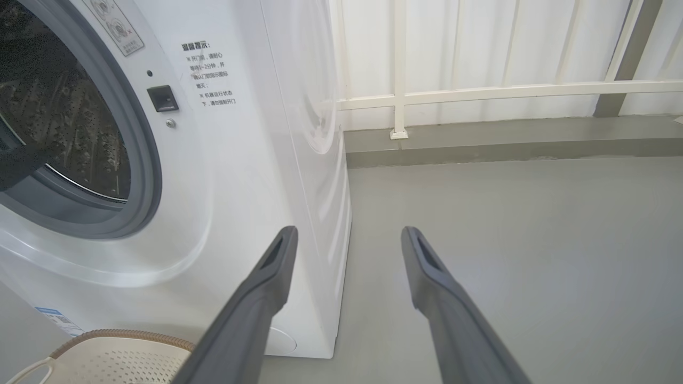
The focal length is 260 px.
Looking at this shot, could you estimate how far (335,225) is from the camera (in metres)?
0.495

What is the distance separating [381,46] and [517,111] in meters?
0.608

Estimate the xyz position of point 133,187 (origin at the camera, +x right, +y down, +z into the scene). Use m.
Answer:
(-0.224, -0.005, 0.277)

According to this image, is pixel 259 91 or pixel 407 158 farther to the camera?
pixel 407 158

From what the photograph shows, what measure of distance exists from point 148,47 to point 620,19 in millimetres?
1284

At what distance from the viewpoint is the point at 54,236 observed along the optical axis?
350mm

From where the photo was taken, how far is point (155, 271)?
0.354 m

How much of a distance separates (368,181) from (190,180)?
27.69 inches

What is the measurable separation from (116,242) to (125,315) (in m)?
0.157

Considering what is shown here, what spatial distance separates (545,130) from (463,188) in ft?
1.464

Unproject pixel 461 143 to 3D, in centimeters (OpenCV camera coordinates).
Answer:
(42.9, -17.4, 93.5)

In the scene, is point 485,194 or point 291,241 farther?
point 485,194

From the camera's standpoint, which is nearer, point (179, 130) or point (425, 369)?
point (179, 130)

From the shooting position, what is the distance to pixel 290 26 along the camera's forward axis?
0.848ft

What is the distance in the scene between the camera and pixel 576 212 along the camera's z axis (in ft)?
2.186

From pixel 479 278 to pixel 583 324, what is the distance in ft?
0.580

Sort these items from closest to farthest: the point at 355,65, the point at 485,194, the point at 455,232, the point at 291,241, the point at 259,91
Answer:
the point at 291,241 < the point at 259,91 < the point at 455,232 < the point at 485,194 < the point at 355,65

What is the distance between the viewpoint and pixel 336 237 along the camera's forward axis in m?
0.493

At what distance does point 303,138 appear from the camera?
29.8cm

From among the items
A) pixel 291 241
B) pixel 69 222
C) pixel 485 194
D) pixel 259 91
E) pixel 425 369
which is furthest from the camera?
pixel 485 194

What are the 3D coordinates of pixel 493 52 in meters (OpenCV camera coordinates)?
(0.516, -0.475, 0.869)

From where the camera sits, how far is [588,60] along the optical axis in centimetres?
85.4

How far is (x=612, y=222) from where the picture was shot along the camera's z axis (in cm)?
62.2
